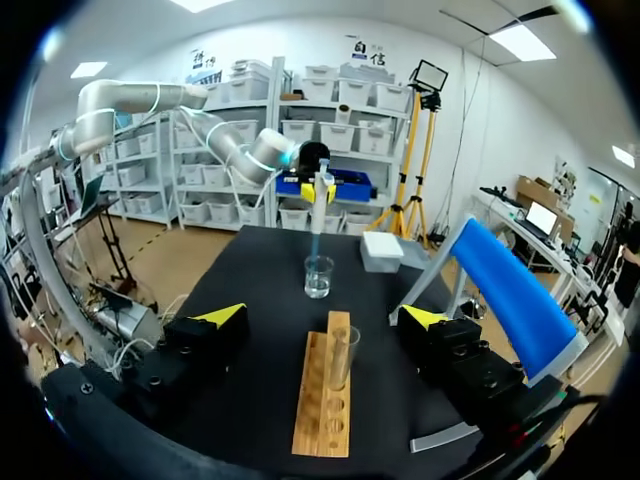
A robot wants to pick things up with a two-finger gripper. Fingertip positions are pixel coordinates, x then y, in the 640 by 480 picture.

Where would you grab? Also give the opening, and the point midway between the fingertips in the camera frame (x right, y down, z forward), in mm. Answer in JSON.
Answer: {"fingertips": [[300, 278], [334, 281]], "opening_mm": 76, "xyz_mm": [-14, 104, 461]}

